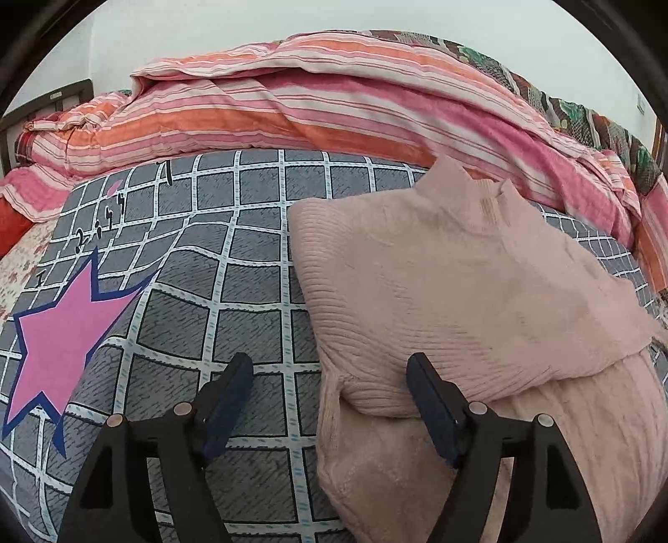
Let me check the distance from the pale pink knit sweater at pixel (451,293) to the grey checked bedspread at pixel (234,293). Give it in m. Answer in JSON. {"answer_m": 0.135}
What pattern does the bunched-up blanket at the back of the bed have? It has stripes in pink, orange and white.
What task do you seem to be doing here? Folding a sweater
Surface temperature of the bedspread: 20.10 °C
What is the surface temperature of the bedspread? The bedspread's surface temperature is 20.10 °C.
Give the 3D distance separating the point at (538,217) and the point at (265,286). Give it in m. Answer in JSON. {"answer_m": 0.321}
Verify: the pale pink knit sweater at pixel (451,293) has smaller depth from the camera than the point at (289,354). Answer in JSON. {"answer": false}
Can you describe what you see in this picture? A pale pink knit top lies partly folded on a grey checked bedspread, with a striped pink and orange blanket bunched up behind it and two dark grippers reaching in from the bottom.
